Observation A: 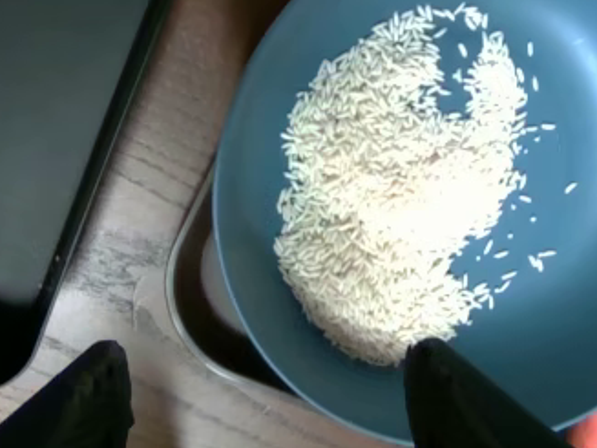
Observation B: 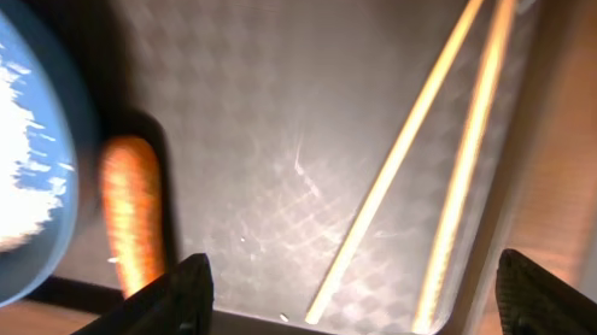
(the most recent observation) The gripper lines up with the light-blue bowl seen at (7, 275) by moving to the left.
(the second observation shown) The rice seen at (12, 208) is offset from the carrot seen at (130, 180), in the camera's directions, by 9cm to the left, 2cm down and 3cm forward.
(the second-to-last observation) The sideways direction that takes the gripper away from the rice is left.
